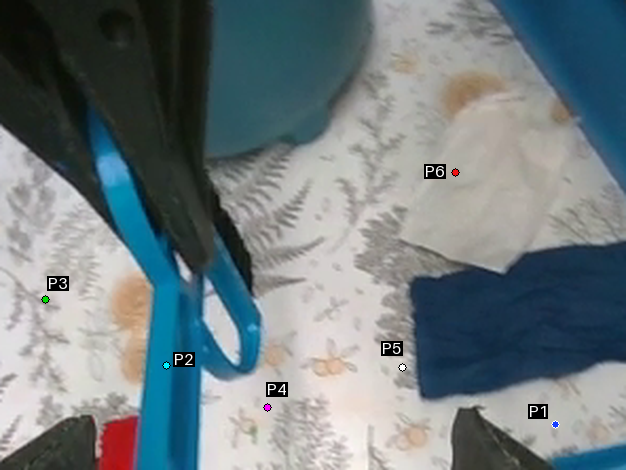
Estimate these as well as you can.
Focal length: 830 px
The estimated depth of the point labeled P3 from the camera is 52.8 cm.
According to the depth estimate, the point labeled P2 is 19.5 cm from the camera.
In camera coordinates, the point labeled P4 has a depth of 45.5 cm.
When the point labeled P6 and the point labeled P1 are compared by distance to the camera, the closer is the point labeled P1.
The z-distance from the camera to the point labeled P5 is 44.8 cm.
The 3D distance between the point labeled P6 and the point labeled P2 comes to 32.5 cm.
